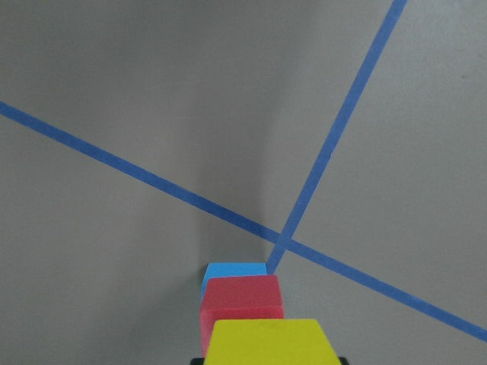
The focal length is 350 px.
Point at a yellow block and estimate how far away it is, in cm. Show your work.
Location: (270, 342)
Edges: (210, 341), (328, 341)
Span in pixels = 328 - 210 = 118 px
True span ≈ 4.9 cm
Distance from the camera = focal length × true span / span in pixels = 350 × 4.9 / 118 = 14.5 cm
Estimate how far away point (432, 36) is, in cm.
28.2
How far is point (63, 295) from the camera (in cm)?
30.9
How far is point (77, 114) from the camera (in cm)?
29.2
